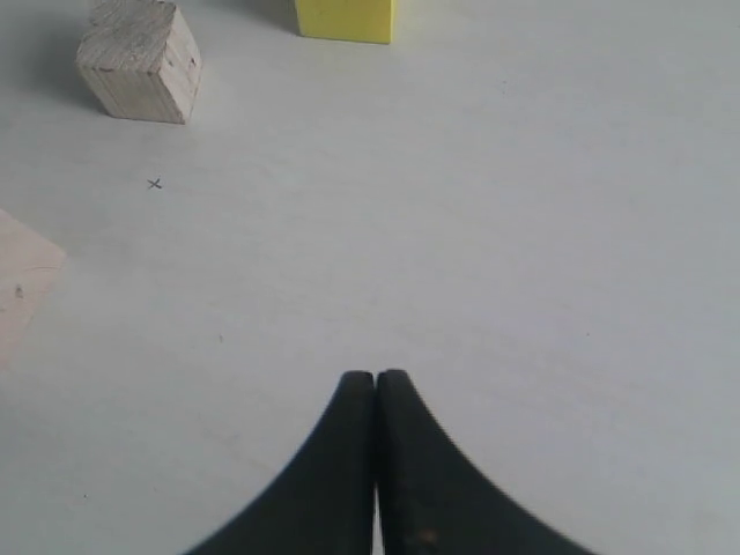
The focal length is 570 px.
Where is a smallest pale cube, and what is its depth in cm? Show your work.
Position in the image: (140, 63)
Endpoints: (78, 54), (200, 65)
Size in pixels = √((200 − 78)² + (65 − 54)²) = 122 px
Actual size ≈ 7.0 cm
Distance from the camera = focal length × actual size / size in pixels = 570 × 7.0 / 122 = 32.7 cm
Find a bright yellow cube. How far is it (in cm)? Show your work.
Position in the image: (340, 20)
Endpoints: (298, 21), (393, 21)
Size in pixels = 393 − 298 = 95 px
Actual size ≈ 6.2 cm
Distance from the camera = focal length × actual size / size in pixels = 570 × 6.2 / 95 = 37.2 cm
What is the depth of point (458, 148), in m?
0.351
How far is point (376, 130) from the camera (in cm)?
35.7
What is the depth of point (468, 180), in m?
0.343
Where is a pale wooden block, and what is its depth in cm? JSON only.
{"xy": [31, 260], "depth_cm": 30.7}
